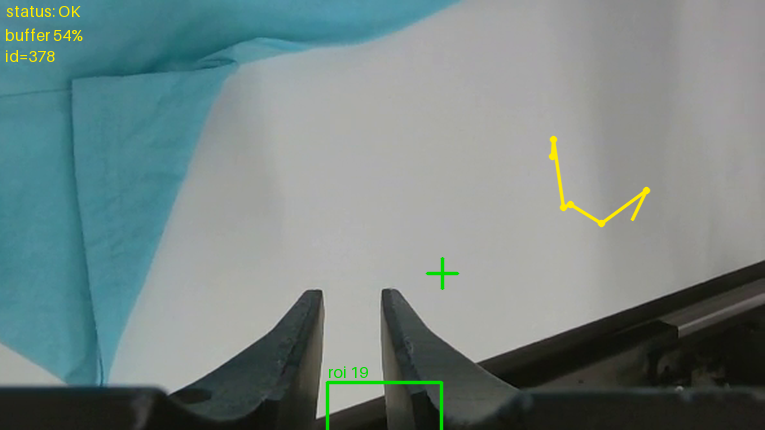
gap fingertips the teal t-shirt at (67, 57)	19 centimetres
